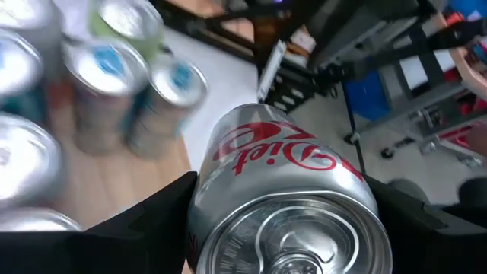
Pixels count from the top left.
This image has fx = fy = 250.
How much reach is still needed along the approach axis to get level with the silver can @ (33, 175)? About 3.1 centimeters along the axis.
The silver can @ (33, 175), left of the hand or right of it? Left.
